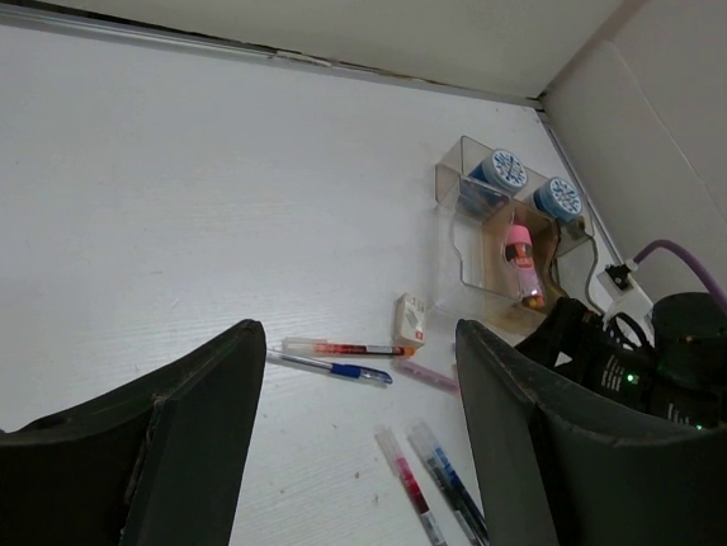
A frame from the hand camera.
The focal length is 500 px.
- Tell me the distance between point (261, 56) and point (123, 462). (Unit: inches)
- about 25.3 in
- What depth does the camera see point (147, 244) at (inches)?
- about 17.7 in
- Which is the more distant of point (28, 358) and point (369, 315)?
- point (369, 315)
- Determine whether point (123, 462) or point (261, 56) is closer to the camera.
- point (123, 462)
